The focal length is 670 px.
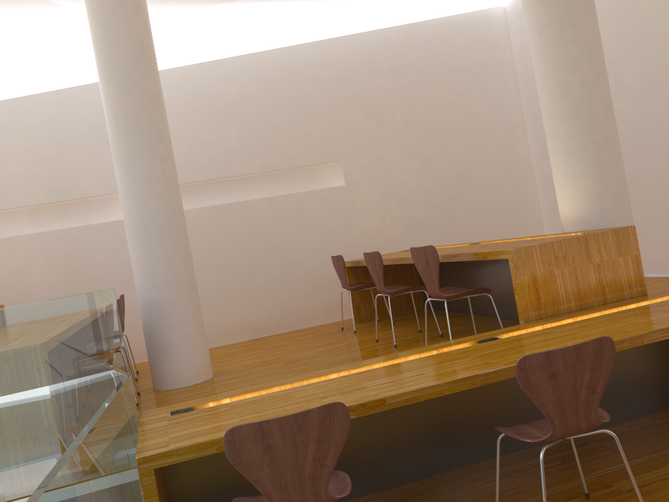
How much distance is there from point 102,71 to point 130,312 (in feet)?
8.37

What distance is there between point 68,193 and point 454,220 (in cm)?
396

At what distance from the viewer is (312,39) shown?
7.08 m

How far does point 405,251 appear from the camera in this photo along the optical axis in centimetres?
611

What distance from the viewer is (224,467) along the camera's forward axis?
115 inches

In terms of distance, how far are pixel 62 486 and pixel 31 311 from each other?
1417mm

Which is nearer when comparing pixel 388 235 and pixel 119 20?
pixel 119 20

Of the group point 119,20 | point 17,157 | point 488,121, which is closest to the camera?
point 119,20

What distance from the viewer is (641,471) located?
2.81 m

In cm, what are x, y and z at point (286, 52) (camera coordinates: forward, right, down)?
(688, -50, -205)

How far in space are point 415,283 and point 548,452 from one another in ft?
11.3

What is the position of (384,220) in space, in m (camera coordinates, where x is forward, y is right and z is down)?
(7.09, 0.54, -0.33)

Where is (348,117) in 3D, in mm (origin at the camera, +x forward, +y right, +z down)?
(7026, 151, -1414)

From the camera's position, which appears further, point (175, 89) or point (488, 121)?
point (488, 121)

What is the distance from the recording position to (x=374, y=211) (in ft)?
23.2

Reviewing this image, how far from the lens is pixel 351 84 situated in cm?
704

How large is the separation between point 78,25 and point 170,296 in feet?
10.5

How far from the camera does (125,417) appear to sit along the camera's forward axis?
100 inches

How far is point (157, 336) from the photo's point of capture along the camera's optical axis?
15.3 ft

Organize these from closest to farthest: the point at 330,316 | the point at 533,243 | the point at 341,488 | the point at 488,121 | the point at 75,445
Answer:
the point at 75,445, the point at 341,488, the point at 533,243, the point at 330,316, the point at 488,121

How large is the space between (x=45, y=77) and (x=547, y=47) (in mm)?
4690

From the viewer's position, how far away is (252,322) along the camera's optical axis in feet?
21.9

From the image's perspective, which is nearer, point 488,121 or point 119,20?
point 119,20
